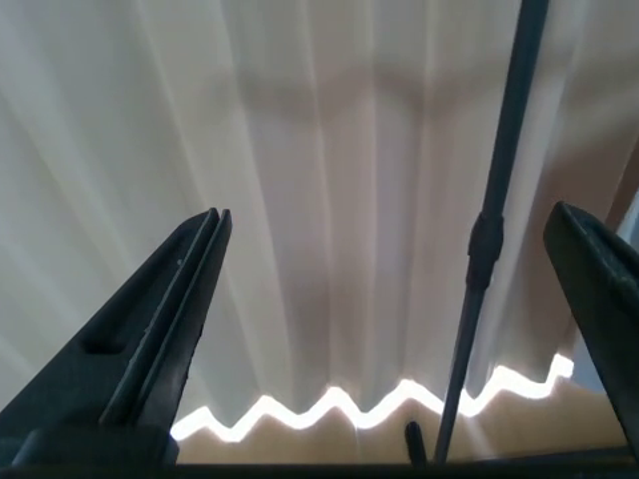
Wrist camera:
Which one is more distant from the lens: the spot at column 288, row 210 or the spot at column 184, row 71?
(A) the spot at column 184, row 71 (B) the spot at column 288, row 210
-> (B) the spot at column 288, row 210
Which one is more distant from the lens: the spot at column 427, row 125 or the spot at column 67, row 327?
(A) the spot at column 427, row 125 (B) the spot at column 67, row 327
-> (B) the spot at column 67, row 327
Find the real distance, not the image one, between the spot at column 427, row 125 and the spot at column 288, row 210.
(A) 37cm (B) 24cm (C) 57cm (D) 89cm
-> (B) 24cm
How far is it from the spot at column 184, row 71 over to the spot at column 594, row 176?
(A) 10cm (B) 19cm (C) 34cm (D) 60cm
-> (D) 60cm
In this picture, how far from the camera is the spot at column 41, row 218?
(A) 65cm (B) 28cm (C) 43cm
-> (A) 65cm
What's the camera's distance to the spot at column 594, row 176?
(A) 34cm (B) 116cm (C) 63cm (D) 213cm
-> (C) 63cm
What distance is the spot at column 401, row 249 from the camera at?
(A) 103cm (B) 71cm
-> (B) 71cm
